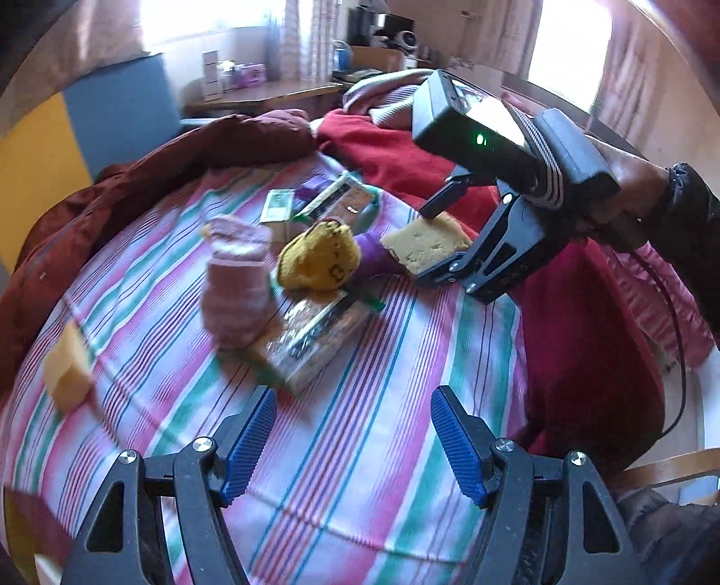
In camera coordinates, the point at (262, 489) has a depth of 148 mm.
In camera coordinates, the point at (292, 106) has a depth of 828 mm.
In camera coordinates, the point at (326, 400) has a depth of 191 mm.
